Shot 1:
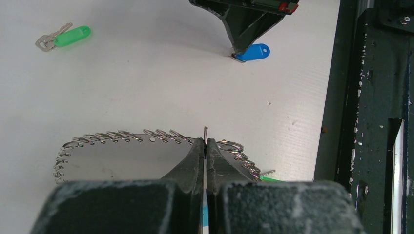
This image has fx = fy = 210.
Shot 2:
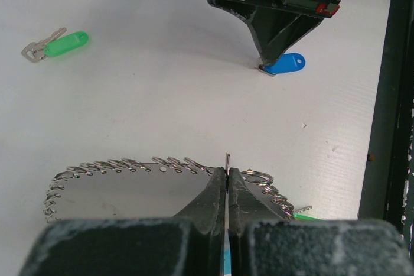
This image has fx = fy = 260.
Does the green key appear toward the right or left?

left

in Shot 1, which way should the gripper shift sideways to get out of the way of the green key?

right

